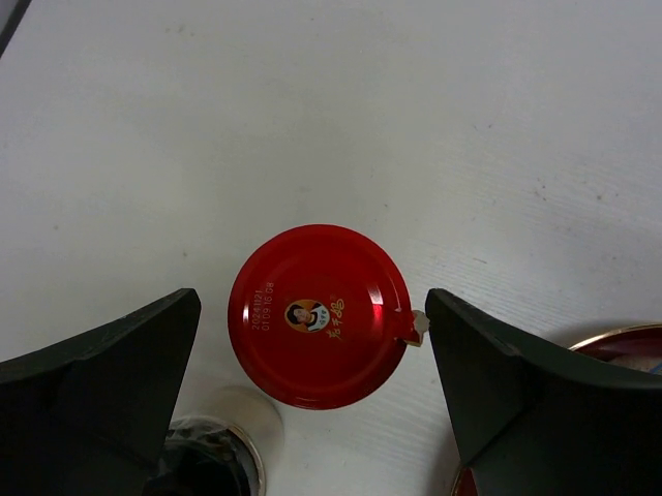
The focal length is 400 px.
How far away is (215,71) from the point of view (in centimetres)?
30.7

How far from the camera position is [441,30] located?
308 mm

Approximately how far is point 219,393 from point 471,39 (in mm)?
318

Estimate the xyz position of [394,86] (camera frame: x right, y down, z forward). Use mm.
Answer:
(53, -126, 301)

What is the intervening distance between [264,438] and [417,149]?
216mm

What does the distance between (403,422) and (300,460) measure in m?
0.072

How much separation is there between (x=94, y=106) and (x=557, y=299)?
365 mm

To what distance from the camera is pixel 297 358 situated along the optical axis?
0.461 feet

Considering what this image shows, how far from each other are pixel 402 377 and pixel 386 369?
0.453ft

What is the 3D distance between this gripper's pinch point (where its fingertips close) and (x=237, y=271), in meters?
0.143

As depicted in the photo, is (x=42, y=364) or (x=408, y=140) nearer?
(x=42, y=364)

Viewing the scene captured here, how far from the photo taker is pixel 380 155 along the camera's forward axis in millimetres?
293

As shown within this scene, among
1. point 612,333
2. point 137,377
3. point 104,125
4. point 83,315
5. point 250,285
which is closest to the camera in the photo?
point 137,377

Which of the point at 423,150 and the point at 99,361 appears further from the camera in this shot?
the point at 423,150

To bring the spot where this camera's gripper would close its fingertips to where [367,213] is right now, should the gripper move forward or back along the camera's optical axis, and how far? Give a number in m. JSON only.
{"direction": "forward", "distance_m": 0.137}

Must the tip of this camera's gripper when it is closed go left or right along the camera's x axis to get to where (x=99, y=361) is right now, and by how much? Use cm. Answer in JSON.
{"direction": "left", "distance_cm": 4.4}

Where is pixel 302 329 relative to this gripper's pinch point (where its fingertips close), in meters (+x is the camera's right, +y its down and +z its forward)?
(-0.003, 0.010, -0.008)

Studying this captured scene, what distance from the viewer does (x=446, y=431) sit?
0.262 m

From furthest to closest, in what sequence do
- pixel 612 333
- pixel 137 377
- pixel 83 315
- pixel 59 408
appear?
pixel 83 315
pixel 612 333
pixel 137 377
pixel 59 408

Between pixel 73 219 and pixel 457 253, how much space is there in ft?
0.906

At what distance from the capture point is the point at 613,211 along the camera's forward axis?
11.16 inches

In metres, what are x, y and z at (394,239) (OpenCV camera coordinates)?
(0.050, -0.010, 0.283)

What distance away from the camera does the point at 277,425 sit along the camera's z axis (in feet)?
0.834

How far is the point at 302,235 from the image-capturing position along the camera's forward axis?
148mm

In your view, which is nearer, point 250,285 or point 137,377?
point 137,377

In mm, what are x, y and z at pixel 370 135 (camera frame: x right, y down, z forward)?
(35, -87, 296)

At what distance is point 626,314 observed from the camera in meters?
0.272
